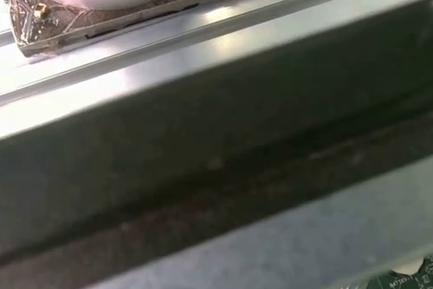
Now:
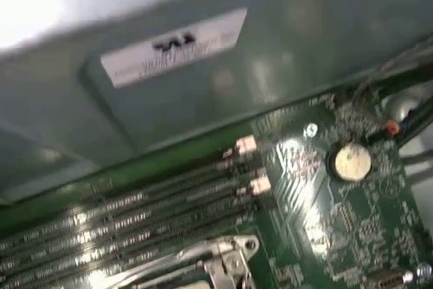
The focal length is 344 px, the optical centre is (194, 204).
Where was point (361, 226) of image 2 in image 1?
out of view
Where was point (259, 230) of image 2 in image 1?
out of view
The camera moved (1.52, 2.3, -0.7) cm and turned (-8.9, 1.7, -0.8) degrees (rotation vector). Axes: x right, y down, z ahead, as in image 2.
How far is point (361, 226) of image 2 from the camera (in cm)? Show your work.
Match in image 1: out of view, so can't triangulate
Depth by eye: about 19.1 cm
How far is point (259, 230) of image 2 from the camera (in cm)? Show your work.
Match in image 1: out of view, so can't triangulate
Depth by eye: about 18.7 cm
